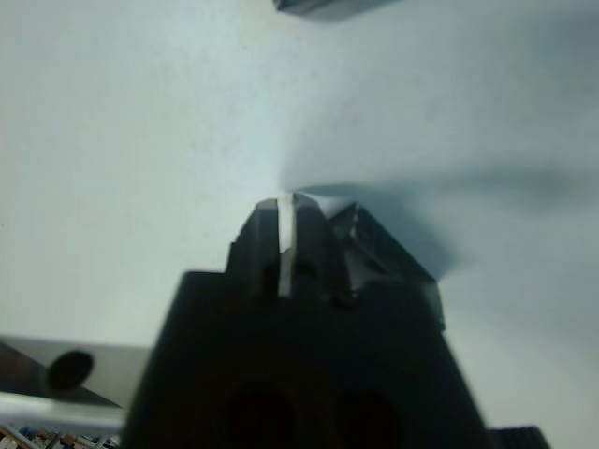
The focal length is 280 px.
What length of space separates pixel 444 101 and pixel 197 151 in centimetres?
10.3

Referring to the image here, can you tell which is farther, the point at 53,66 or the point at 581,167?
the point at 53,66

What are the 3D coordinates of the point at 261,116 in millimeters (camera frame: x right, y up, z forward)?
(-10, 45, 113)

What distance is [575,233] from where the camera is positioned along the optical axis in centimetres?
9.6

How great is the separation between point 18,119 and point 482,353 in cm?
28.7

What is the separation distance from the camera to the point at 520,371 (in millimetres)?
137

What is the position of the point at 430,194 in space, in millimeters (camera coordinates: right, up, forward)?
(56, 12, 107)

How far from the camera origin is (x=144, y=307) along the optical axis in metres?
0.224

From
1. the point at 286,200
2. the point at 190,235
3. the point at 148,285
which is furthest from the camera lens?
the point at 148,285

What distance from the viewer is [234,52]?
0.340 ft

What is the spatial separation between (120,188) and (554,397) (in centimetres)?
26.4

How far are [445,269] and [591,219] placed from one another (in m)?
0.051

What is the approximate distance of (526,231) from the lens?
102 mm

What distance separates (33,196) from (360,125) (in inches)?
8.84

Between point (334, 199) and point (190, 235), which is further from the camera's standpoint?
point (190, 235)

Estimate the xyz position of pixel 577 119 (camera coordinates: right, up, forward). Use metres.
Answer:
(0.089, 0.033, 0.081)

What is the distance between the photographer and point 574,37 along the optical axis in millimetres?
72

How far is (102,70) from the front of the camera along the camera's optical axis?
0.125 m

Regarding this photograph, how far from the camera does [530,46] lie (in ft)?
0.251

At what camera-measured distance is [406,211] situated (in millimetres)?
114

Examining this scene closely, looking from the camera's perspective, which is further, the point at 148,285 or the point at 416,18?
the point at 148,285

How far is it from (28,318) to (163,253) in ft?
0.940

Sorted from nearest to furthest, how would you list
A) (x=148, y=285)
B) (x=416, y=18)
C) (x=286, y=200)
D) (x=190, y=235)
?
(x=416, y=18)
(x=286, y=200)
(x=190, y=235)
(x=148, y=285)
